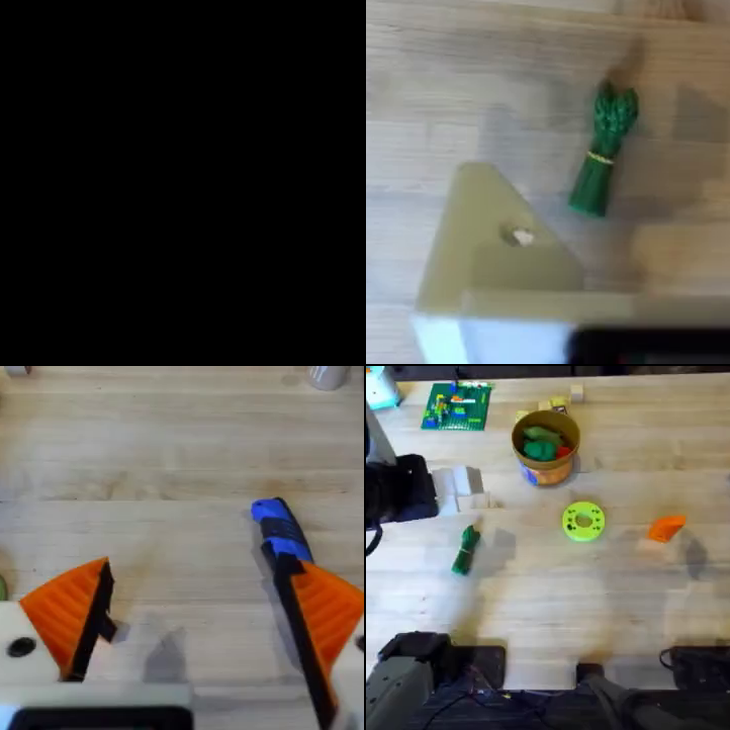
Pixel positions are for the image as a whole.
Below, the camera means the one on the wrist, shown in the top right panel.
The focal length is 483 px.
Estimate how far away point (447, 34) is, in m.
0.360
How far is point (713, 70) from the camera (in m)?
0.386
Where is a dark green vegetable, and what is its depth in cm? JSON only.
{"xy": [604, 149], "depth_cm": 35.2}
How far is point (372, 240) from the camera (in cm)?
35.0
